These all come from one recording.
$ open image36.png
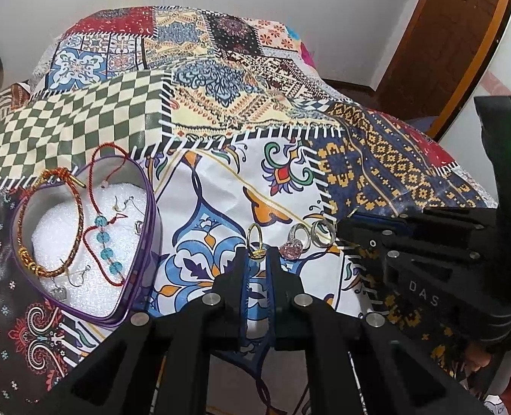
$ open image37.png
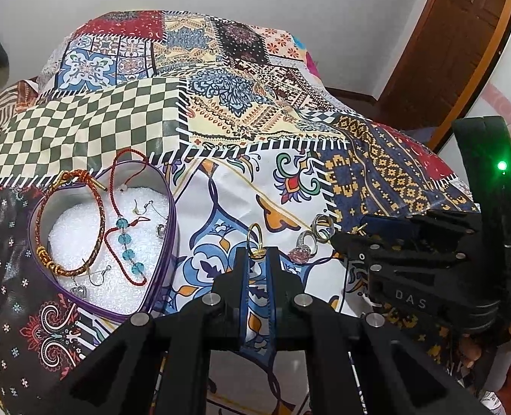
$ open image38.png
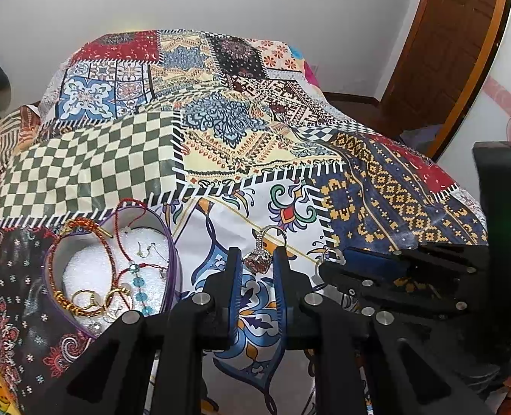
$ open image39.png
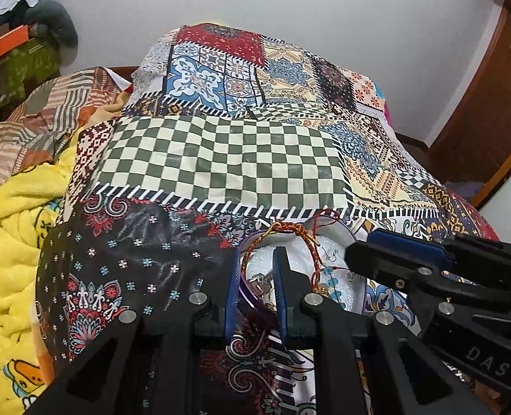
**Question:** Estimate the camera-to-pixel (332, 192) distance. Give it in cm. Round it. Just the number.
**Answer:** 21

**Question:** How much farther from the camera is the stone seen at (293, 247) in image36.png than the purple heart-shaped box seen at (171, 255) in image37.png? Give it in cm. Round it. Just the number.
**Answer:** 4

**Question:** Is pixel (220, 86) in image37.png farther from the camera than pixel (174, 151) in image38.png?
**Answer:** yep

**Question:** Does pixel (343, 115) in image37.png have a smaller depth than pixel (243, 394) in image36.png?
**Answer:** nope

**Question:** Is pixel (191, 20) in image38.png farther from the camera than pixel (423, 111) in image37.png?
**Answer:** nope

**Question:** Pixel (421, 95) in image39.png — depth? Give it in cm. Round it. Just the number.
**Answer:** 141

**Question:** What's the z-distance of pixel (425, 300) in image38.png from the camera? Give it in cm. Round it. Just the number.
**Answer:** 9

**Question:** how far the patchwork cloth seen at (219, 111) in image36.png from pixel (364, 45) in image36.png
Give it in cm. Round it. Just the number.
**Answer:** 202

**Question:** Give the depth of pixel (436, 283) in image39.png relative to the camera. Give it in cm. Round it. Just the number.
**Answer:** 7

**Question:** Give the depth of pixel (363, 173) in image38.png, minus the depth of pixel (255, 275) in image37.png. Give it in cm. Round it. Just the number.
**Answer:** 9

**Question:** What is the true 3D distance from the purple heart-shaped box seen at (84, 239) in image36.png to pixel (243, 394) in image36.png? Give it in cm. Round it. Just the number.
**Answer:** 12

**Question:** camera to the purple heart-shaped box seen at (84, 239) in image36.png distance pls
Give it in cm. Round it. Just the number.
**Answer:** 10

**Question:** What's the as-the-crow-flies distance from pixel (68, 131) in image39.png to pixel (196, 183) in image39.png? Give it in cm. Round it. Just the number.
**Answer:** 60

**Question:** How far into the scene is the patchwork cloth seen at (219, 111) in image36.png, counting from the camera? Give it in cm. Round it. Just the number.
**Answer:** 19

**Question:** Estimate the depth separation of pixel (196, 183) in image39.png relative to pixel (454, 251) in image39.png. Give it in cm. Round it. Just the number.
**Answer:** 10

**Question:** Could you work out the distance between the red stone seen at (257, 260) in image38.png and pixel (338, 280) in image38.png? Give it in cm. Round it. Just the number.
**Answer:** 6

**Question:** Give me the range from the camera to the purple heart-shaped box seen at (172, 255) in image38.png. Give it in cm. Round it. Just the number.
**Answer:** 14

